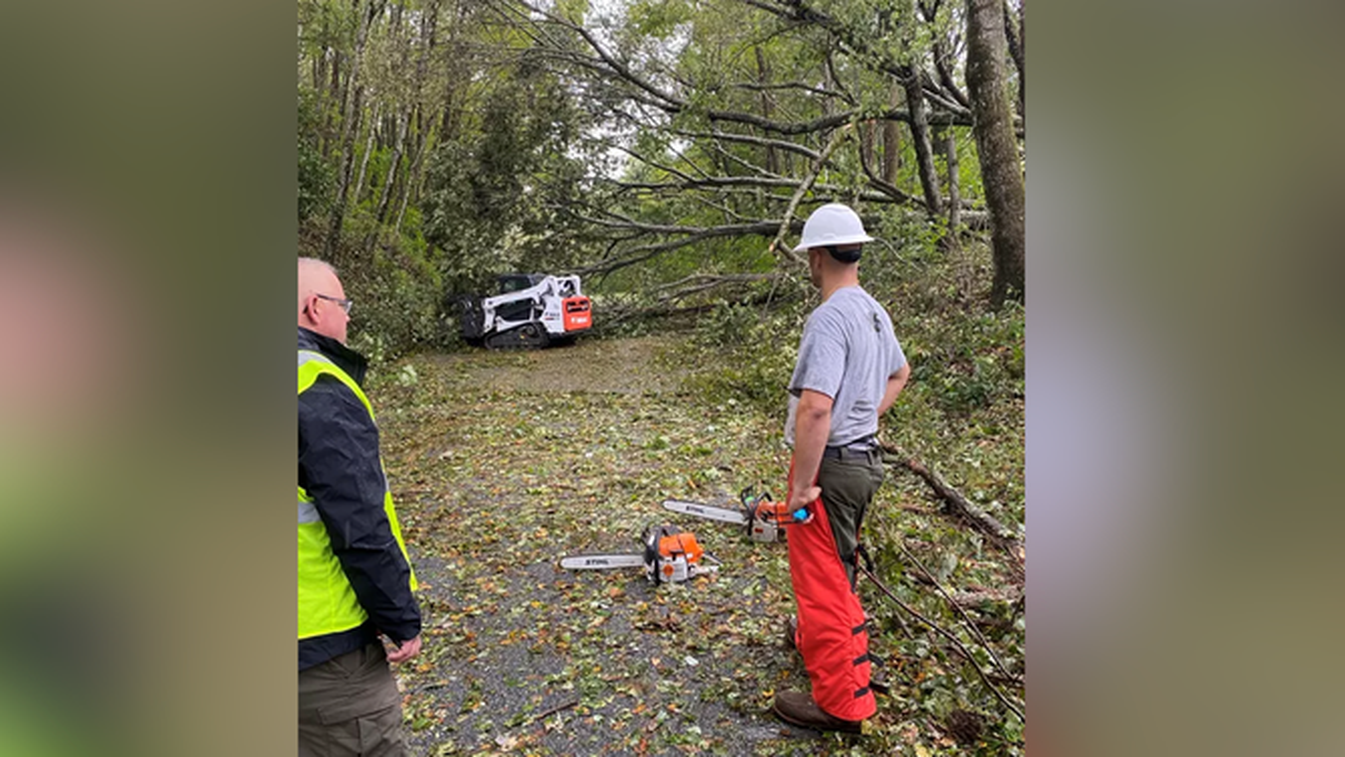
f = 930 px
* **real-world larger the man wearing white hard hat at x=834, y=470/the black jacket:** The man wearing white hard hat
* **the orange chainsaw chaps or the yellow high-visibility vest larger:** The orange chainsaw chaps
* **the black jacket camera range:** 2.19m
* **3D distance between the yellow high-visibility vest at x=315, y=542 and the black jacket at x=351, y=506:** 0.14m
* **viewer distance to the orange chainsaw chaps:** 3.25m
